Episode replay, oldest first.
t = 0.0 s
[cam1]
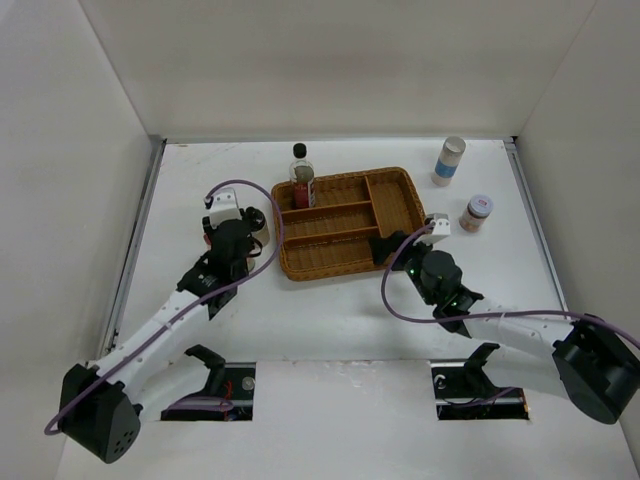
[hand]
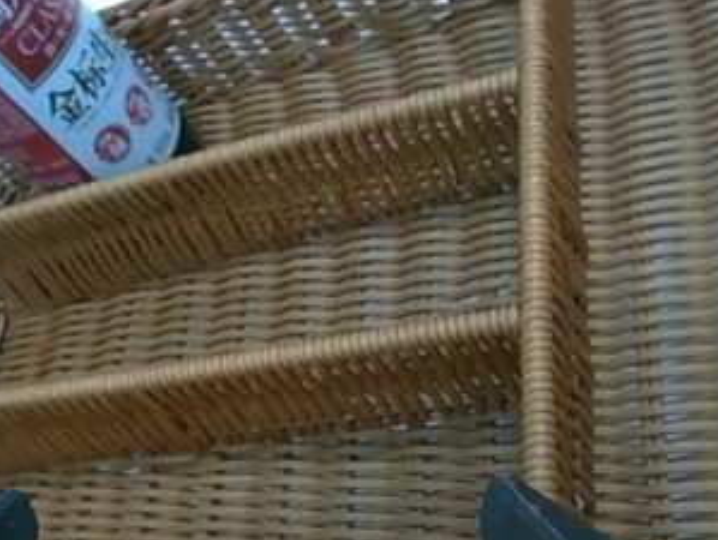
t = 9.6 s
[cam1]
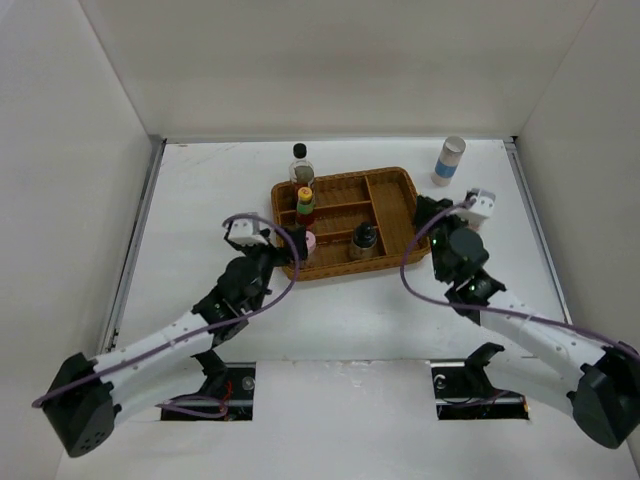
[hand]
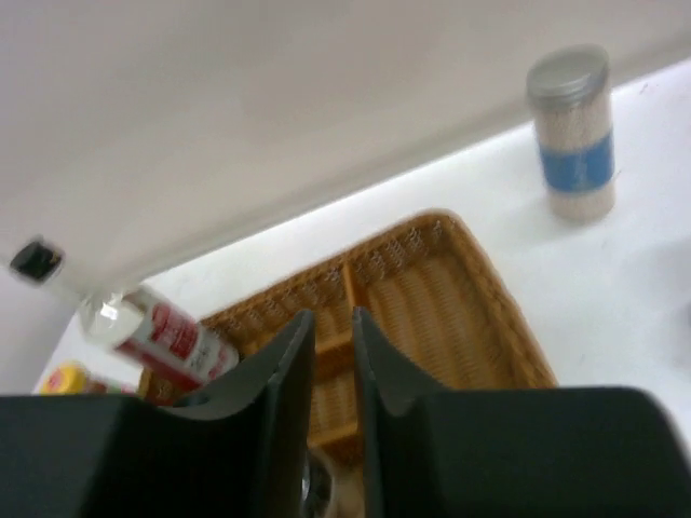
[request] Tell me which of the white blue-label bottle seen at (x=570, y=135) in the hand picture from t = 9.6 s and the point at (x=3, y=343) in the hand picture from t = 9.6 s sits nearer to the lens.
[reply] The white blue-label bottle seen at (x=570, y=135) in the hand picture from t = 9.6 s is closer.
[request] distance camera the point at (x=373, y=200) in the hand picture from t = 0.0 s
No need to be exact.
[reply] Depth: 342 mm.
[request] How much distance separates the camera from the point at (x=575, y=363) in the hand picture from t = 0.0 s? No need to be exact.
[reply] Estimated at 259 mm.
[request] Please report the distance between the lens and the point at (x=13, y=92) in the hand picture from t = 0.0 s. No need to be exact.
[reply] About 332 mm.
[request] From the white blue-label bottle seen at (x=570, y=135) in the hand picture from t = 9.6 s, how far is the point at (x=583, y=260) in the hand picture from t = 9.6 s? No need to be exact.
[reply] Around 116 mm.
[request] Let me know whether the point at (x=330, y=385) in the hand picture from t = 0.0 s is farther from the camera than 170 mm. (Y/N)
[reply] Y
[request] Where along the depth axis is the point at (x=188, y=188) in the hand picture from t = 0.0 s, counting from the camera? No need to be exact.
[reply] It's roughly 341 mm from the lens.
